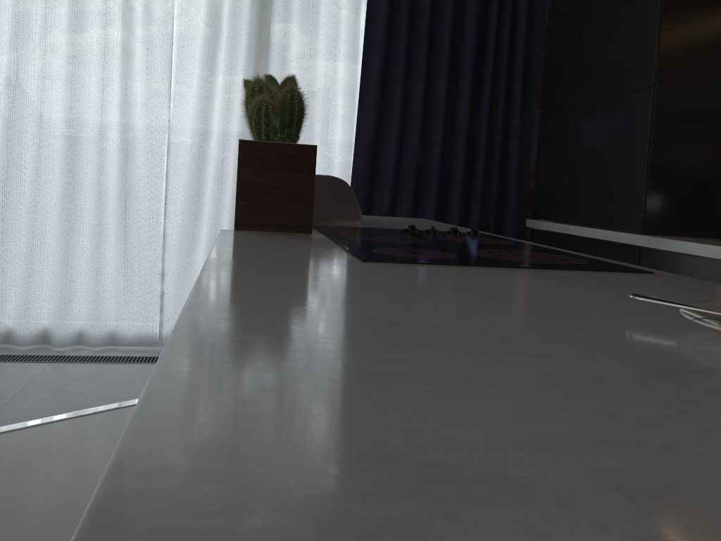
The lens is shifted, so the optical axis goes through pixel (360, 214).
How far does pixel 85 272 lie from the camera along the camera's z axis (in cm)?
304

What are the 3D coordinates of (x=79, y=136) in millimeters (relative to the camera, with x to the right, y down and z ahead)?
(-1339, -374, 2961)

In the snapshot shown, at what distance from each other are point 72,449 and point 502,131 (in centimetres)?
300

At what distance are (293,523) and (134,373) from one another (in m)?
2.74

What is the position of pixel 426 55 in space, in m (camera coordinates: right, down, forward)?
(0.34, -0.82, 3.18)

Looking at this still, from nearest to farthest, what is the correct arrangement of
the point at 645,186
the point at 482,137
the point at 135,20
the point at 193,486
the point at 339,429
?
the point at 193,486 < the point at 339,429 < the point at 645,186 < the point at 135,20 < the point at 482,137

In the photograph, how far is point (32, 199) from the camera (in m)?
2.94

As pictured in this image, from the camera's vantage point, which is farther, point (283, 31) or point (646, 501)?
point (283, 31)

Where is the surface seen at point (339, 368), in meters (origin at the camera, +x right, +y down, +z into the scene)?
(-0.01, 0.10, 0.39)

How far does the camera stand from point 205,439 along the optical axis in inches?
10.8

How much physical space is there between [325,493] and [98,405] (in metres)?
2.38

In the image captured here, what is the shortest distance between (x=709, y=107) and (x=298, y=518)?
264 centimetres

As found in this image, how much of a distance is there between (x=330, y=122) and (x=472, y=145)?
0.77m

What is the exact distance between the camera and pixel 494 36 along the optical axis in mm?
3225

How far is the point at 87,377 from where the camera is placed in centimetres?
262

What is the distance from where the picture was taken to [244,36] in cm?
313

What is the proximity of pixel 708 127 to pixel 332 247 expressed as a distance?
193 cm

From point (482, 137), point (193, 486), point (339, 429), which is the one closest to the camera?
point (193, 486)

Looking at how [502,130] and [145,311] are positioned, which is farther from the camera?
[502,130]

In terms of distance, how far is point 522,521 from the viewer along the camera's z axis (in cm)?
22

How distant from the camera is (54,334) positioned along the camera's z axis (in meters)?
2.99

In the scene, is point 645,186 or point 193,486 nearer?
point 193,486

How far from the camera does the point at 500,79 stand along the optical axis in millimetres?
3286
